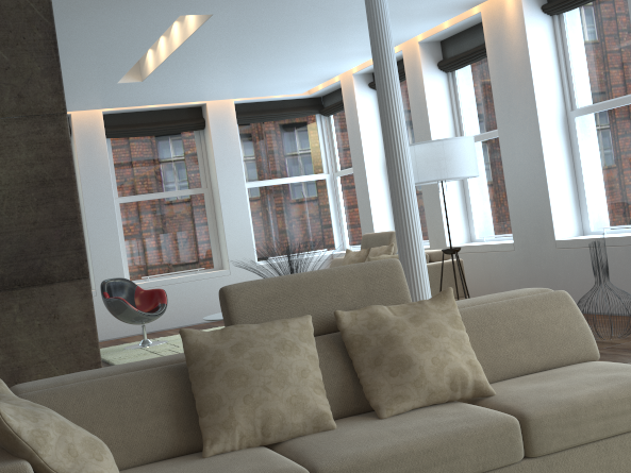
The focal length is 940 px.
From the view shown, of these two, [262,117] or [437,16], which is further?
[262,117]

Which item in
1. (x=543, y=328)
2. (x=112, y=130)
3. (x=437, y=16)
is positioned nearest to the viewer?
(x=543, y=328)

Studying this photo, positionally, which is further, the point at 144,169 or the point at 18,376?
the point at 144,169

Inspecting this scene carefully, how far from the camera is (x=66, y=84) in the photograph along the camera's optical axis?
33.7ft

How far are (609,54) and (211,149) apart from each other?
6.44 metres

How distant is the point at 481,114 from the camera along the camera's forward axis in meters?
10.2

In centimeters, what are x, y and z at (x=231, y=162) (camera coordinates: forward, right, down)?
(1320, -117, -104)

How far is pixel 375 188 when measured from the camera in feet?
40.3

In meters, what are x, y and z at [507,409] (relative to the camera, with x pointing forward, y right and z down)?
(3.40, 0.69, 0.63)

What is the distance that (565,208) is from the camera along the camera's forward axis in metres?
8.71

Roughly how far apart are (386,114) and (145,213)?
24.2 ft

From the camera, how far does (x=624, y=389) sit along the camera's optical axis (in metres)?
3.46

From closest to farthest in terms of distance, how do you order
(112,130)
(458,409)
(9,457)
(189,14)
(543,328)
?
(9,457) < (458,409) < (543,328) < (189,14) < (112,130)

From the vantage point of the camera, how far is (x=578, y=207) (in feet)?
28.8

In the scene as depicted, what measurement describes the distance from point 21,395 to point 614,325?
495cm

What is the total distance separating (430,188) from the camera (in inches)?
422

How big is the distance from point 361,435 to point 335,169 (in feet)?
35.8

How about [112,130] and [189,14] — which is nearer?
[189,14]

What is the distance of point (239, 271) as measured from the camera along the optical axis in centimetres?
1318

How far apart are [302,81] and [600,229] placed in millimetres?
5071

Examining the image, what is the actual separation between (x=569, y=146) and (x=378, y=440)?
20.3ft

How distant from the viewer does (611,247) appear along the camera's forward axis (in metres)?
7.93

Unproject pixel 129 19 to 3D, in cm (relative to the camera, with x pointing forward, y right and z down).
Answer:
(773, -152, -177)
